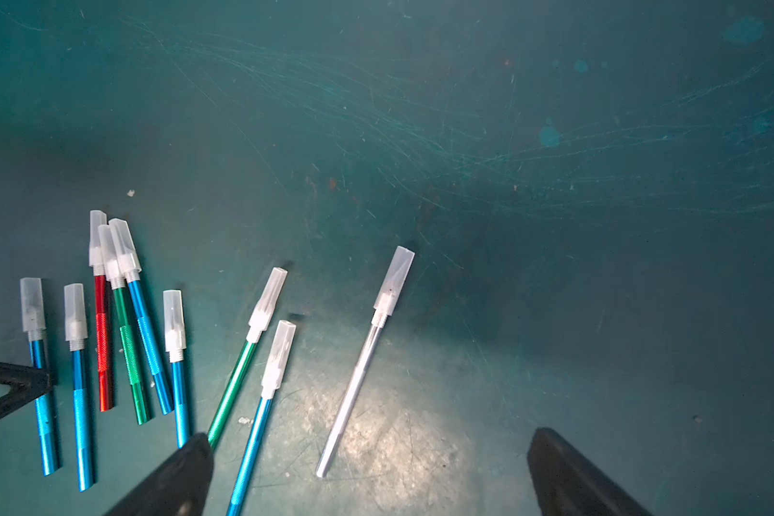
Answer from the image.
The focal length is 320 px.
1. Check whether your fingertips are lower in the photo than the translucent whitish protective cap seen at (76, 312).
Yes.
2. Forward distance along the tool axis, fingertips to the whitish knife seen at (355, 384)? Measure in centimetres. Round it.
Approx. 9 cm.
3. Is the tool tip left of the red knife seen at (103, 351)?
No.
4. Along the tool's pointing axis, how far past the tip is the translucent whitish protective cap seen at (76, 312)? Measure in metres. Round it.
Approx. 0.14 m.
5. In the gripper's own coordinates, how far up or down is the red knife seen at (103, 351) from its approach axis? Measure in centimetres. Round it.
7 cm down.
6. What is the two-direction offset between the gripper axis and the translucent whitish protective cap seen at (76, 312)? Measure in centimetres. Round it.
22 cm left, 5 cm down.
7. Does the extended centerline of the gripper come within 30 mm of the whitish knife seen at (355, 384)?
No.
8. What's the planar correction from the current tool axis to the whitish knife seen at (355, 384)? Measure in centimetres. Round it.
1 cm left, 7 cm down.
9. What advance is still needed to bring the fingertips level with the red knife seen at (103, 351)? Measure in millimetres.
Approx. 128 mm.
